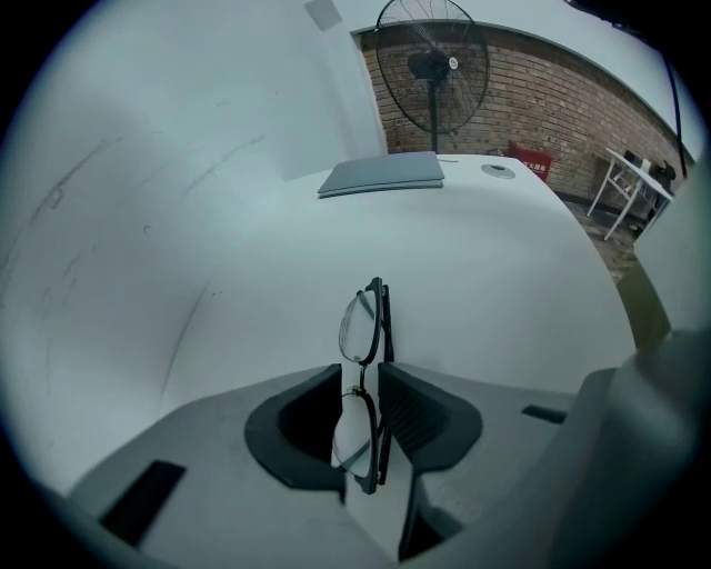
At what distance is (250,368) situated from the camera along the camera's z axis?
0.464 feet

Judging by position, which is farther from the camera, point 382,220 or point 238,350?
point 382,220

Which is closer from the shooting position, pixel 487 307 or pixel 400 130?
pixel 487 307

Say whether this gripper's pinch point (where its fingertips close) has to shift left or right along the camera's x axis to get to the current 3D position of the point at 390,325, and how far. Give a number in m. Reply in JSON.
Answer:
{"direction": "right", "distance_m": 0.020}

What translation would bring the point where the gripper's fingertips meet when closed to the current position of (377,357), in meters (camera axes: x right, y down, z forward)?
(0.008, 0.006, 0.015)

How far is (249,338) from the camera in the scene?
16.1cm

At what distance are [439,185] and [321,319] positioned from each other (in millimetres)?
254

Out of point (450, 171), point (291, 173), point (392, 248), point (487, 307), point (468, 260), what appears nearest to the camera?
point (487, 307)

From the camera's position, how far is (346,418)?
10.5 cm

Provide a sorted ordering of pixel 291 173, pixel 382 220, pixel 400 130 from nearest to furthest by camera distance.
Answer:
pixel 382 220 → pixel 291 173 → pixel 400 130

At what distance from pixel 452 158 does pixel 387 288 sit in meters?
0.34

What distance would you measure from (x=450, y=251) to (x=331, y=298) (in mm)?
132

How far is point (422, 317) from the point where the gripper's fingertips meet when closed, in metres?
0.06

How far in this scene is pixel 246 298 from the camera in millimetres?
195

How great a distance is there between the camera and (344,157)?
85.1 cm

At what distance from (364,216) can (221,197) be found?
0.29 m

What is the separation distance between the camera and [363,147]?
3.518ft

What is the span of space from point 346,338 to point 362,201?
0.678 ft

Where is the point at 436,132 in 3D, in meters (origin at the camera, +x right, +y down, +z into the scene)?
(0.479, -0.907, 0.762)

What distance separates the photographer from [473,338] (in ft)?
0.37

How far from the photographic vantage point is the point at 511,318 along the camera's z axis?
0.362 ft

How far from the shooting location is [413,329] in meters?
0.13

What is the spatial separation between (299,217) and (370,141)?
48.74 inches

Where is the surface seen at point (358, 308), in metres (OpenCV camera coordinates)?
(0.001, 0.025, 0.153)

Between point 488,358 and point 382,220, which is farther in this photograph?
point 382,220

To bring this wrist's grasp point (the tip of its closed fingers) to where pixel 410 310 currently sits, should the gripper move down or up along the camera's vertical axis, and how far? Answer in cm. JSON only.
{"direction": "up", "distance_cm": 2.9}

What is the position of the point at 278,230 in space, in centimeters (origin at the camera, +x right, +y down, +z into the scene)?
(-13.4, -8.7, 26.5)
